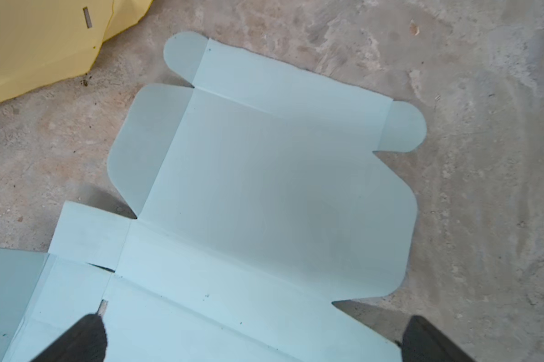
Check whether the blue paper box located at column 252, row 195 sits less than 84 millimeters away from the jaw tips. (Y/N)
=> N
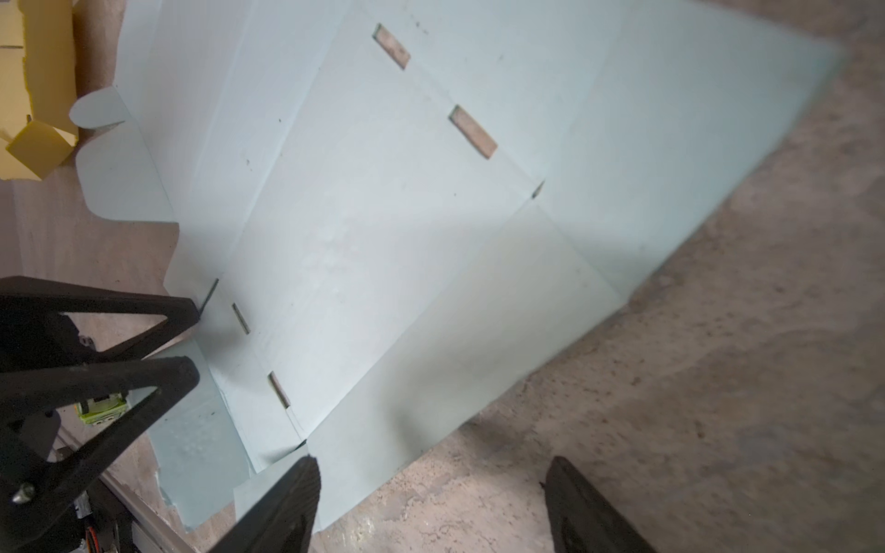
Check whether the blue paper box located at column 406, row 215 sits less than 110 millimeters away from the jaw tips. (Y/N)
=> Y
